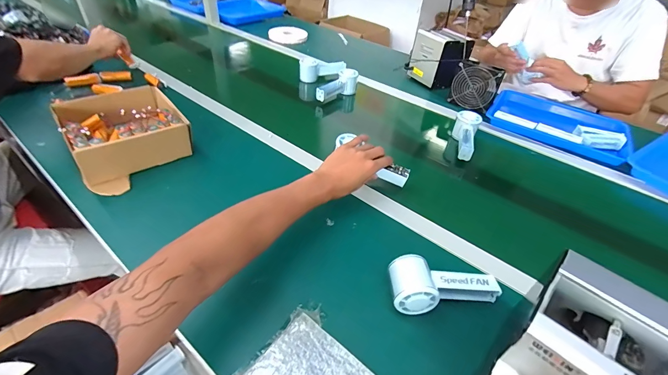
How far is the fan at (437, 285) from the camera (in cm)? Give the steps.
Endpoints: (392, 302), (499, 285)
True span ≈ 14.5 cm
Span in the image = √((499 − 392)² + (302 − 285)²) = 108 px
Focal length ≈ 320 px
Depth = focal length × true span ÷ span in the image = 320 × 14.5 ÷ 108 = 43.0 cm
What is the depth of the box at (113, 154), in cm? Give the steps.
Endpoints: (79, 171), (188, 120)
True span ≈ 23.7 cm
Span in the image = √((188 − 79)² + (171 − 120)²) = 120 px
Depth = focal length × true span ÷ span in the image = 320 × 23.7 ÷ 120 = 63.2 cm
